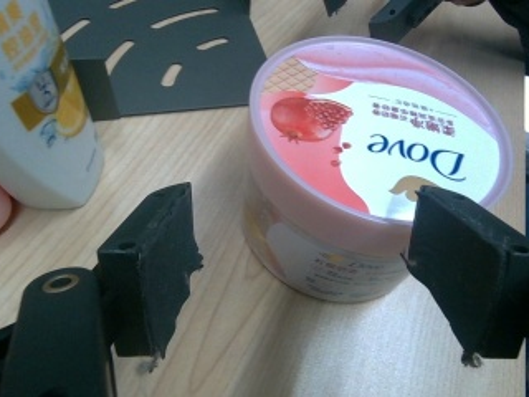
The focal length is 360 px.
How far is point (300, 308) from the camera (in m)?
0.157
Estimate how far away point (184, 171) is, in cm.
19.2
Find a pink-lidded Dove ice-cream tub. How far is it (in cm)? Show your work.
Position in the image: (374, 126)
Endpoints: (250, 164), (507, 178)
Span in the image = √((507 − 250)² + (178 − 164)²) = 257 px
Real span ≈ 8.8 cm
Depth = focal length × real span ÷ span in the image = 360 × 8.8 ÷ 257 = 12.3 cm
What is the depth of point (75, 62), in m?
0.171
